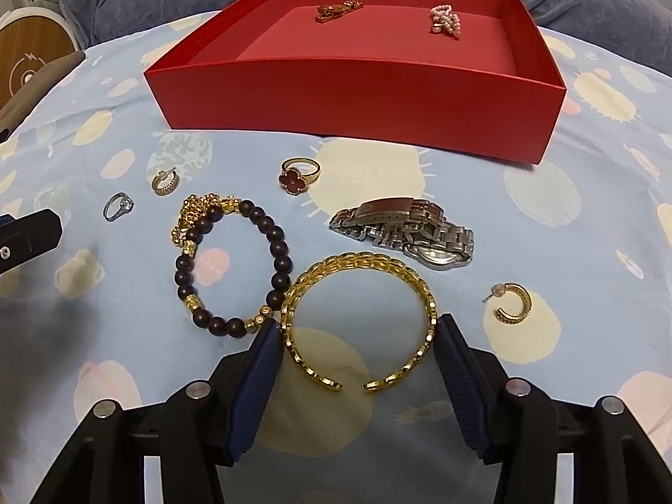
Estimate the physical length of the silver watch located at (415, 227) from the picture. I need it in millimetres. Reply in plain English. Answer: It comes to about 52 millimeters.
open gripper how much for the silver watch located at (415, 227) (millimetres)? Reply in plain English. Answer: It's about 24 millimeters across.
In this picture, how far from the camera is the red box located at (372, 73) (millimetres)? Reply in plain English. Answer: Close to 144 millimeters.
